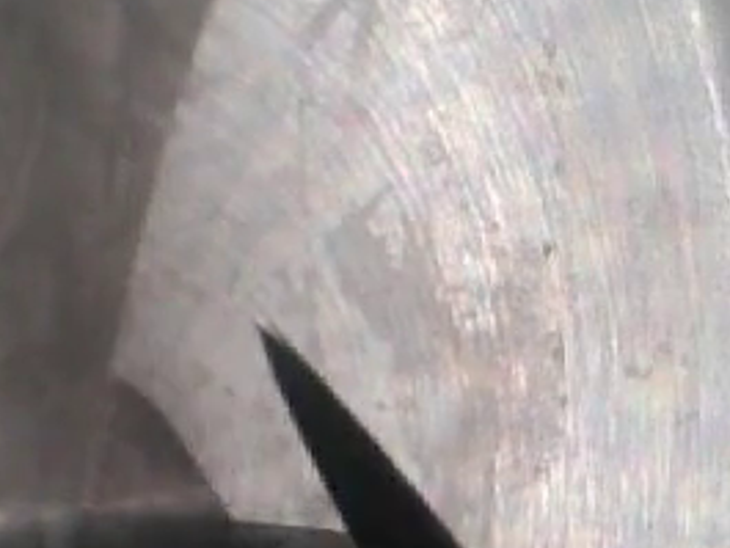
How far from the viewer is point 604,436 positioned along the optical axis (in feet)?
0.517

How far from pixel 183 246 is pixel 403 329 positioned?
27 mm

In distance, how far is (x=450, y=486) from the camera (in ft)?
0.459

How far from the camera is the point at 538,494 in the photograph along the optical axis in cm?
14.9

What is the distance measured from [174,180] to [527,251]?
47 millimetres

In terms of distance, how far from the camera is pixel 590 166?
15.5cm

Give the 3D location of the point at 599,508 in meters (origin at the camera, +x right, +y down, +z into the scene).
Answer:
(0.027, 0.028, 0.157)

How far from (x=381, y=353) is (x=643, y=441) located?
0.045 meters

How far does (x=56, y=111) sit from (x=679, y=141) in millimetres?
84

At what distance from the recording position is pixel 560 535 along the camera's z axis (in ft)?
0.499

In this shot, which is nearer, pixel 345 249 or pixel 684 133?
pixel 345 249

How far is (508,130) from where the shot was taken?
14.6 cm

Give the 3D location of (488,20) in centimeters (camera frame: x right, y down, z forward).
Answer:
(1.3, -2.6, 14.4)

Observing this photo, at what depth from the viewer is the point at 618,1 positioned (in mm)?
157

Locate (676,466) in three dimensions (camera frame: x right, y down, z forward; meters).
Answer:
(0.039, 0.024, 0.167)

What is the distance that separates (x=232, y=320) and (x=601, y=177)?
54mm

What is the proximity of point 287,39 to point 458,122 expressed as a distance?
0.077 feet

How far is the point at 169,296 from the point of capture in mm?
118

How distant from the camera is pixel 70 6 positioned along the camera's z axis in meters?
0.111
